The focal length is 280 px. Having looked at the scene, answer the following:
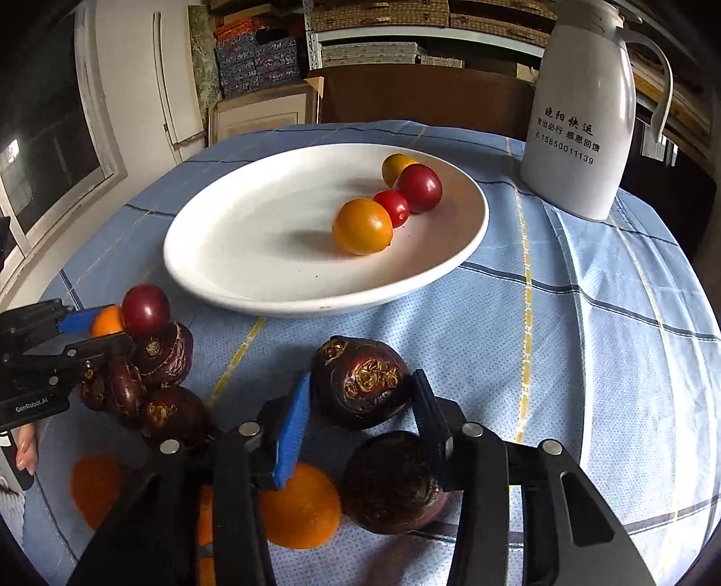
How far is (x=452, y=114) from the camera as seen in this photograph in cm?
82.0

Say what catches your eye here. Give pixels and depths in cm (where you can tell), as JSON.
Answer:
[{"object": "white thermos jug", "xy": [581, 113]}, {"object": "dark brown water chestnut", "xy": [361, 383]}, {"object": "white plate", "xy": [253, 253], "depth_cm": 19.8}]

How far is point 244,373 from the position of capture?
140mm

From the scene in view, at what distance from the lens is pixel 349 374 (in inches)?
4.46

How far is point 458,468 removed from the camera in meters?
0.067

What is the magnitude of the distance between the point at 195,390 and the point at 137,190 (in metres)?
1.342

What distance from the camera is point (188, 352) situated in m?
0.136

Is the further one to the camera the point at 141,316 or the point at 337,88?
the point at 337,88

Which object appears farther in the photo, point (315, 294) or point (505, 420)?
point (315, 294)

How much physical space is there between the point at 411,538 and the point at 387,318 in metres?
0.116

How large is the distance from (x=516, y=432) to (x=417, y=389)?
0.059m

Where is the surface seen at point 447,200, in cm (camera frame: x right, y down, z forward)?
(7.1, -8.9, 21.2)

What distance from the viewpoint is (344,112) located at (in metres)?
0.943

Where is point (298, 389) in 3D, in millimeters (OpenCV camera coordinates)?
(-25, 32, 102)

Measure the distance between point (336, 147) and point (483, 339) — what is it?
262 millimetres

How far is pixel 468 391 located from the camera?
0.416ft

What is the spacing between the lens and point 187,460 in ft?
0.201

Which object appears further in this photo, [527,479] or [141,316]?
[141,316]
